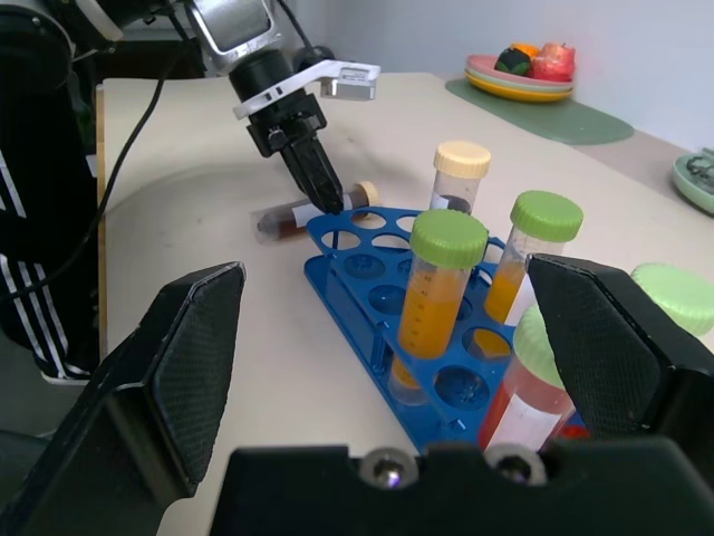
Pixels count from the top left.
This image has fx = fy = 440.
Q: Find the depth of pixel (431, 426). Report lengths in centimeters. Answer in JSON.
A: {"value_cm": 24.1}
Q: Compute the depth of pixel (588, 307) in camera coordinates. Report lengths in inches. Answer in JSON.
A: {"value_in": 3.1}
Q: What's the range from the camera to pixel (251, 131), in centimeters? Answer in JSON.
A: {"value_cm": 35.1}
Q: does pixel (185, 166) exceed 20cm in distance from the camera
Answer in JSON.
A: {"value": true}
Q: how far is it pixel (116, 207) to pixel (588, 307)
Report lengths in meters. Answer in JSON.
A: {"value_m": 0.415}
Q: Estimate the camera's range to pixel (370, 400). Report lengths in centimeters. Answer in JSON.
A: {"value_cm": 26.3}
